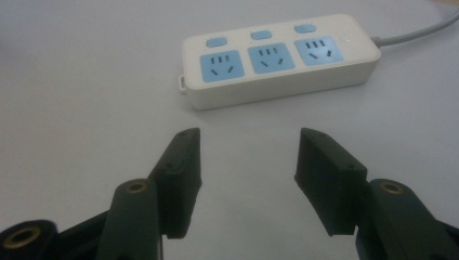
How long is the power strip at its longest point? Roughly 16.7 centimetres
